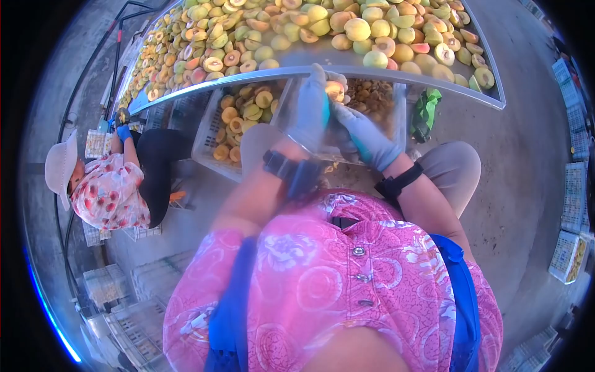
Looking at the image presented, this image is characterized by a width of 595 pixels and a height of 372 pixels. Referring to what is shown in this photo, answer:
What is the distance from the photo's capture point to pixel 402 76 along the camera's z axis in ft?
1.084

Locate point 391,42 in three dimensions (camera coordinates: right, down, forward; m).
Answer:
(0.190, -0.360, 0.332)

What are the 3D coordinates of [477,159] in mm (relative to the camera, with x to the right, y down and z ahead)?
(344, -64, 284)

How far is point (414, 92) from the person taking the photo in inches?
16.71

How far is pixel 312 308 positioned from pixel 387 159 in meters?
0.258

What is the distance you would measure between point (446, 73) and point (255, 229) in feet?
1.781

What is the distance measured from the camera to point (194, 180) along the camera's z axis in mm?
1027

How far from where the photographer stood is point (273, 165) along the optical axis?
300 millimetres

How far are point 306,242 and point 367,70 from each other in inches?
14.65

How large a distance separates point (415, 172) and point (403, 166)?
27 mm

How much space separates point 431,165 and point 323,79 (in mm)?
261

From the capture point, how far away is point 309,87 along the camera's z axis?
0.287 metres

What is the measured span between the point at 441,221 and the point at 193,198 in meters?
1.266

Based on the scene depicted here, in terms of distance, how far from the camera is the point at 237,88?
71.5 cm

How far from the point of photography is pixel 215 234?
0.754 ft

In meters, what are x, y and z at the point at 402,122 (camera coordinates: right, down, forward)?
(0.262, -0.198, 0.490)

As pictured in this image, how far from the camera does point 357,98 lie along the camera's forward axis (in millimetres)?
660

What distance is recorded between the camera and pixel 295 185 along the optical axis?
30.9 cm
